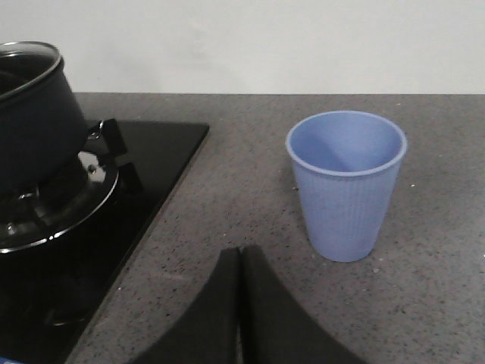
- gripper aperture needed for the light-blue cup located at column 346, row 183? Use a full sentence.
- To fit around the light-blue cup located at column 346, row 183, the fingers should spread 7.6 centimeters.
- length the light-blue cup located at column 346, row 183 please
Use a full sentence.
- The real-world length of the light-blue cup located at column 346, row 183 comes to approximately 11.6 centimeters.
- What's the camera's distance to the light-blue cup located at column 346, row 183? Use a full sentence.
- From the viewpoint of this photo, the light-blue cup located at column 346, row 183 is 24.2 centimeters away.
